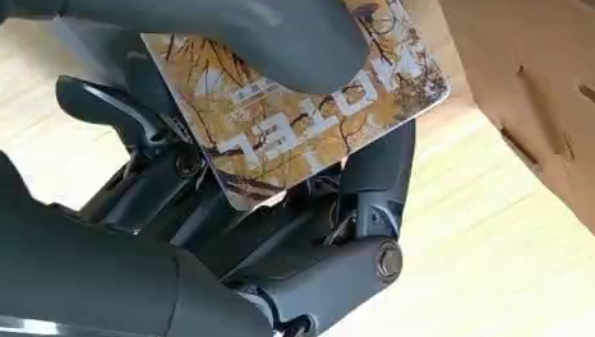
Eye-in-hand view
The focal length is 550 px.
<question>Compute the depth of the card seen at (293, 134) in camera coordinates.</question>
<answer>122 millimetres.</answer>
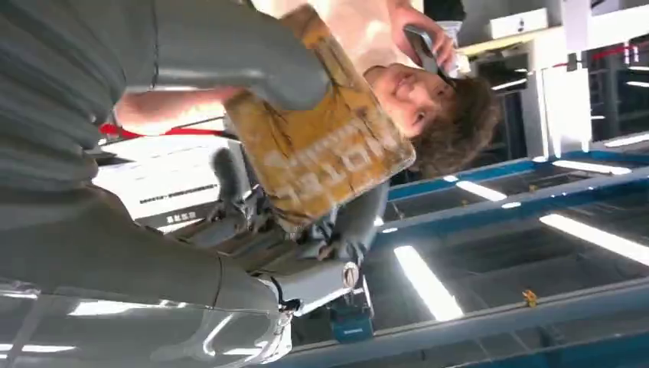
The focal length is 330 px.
<question>Compute the depth of the spot at pixel (562, 83) in camera coordinates.</question>
<answer>3670 millimetres.</answer>
